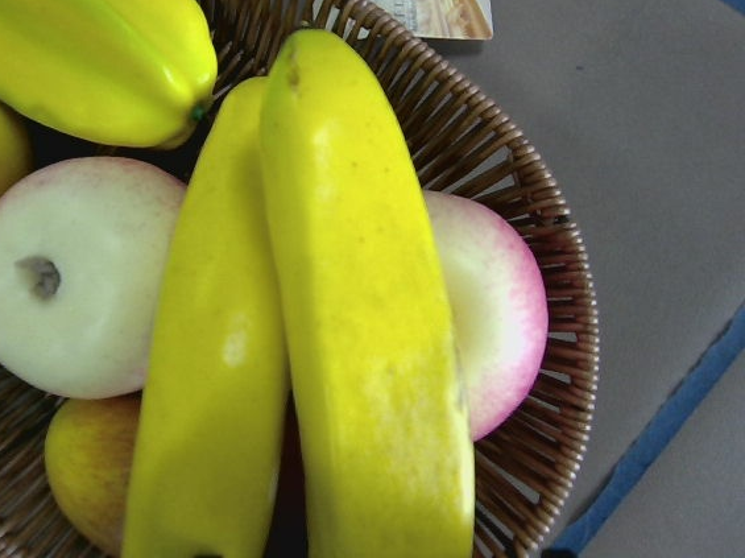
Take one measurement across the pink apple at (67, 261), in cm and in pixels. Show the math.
Physical size ≈ 7.2 cm
Edges: (40, 388), (90, 157)
Size in the image = √((90 - 40)² + (388 - 157)²) = 236 px
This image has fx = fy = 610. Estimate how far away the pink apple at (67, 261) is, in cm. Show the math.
Depth = focal length × physical size / size in the image = 610 × 7.2 / 236 = 18.6 cm
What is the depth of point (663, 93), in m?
0.24
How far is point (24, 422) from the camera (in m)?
0.24
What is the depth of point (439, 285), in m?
0.13
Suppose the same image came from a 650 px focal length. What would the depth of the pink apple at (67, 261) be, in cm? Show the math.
Depth = focal length × physical size / size in the image = 650 × 7.2 / 236 = 19.8 cm
